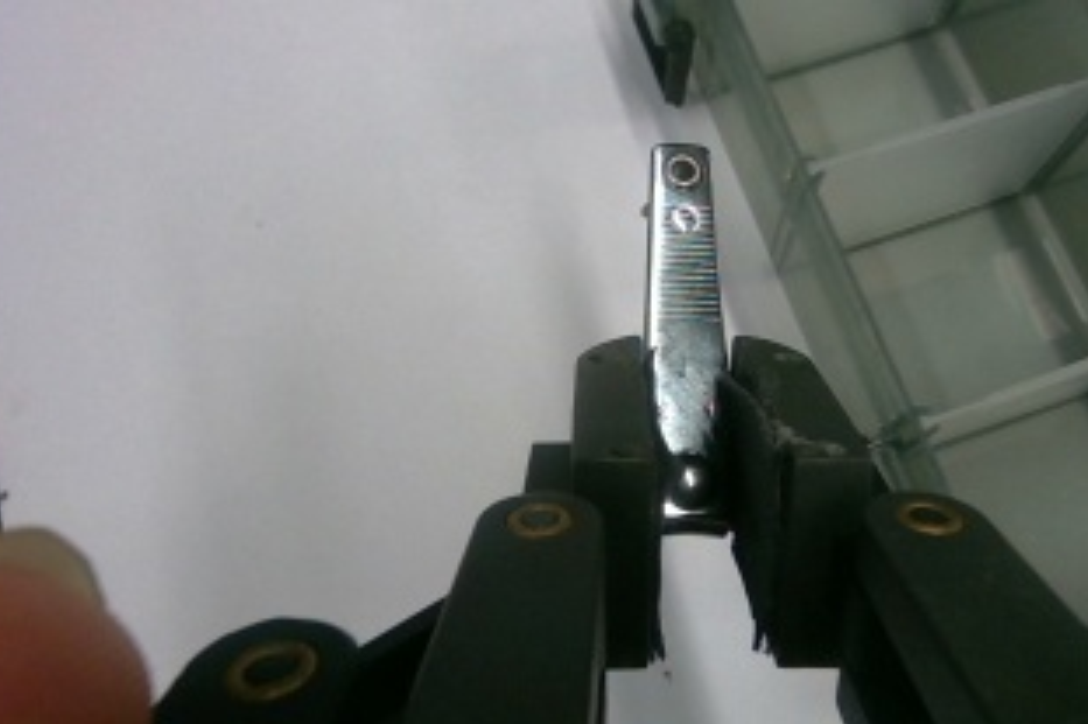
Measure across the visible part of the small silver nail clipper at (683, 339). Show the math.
True span ≈ 1.1 cm
Opposite edges: (645, 339), (722, 339)
Span in the image = 722 − 645 = 77 px
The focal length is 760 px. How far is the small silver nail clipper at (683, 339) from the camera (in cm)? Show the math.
Distance from the camera = focal length × true span / span in the image = 760 × 1.1 / 77 = 10.9 cm
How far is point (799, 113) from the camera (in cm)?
18.2
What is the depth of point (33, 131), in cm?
19.0
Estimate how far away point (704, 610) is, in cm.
15.6
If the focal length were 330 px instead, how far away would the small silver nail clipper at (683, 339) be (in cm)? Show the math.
Distance from the camera = focal length × true span / span in the image = 330 × 1.1 / 77 = 4.7 cm
